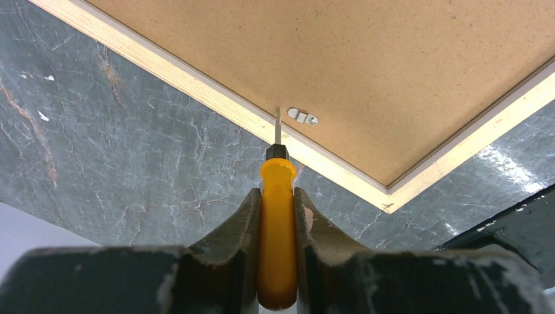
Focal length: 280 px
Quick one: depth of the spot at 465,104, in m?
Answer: 0.180 m
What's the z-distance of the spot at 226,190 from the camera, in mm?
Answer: 276 mm
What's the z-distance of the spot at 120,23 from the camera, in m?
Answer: 0.183 m
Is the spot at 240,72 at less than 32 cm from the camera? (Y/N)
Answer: Y
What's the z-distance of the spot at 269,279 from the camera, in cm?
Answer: 9.2 cm
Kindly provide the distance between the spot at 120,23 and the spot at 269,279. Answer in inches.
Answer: 7.3 in
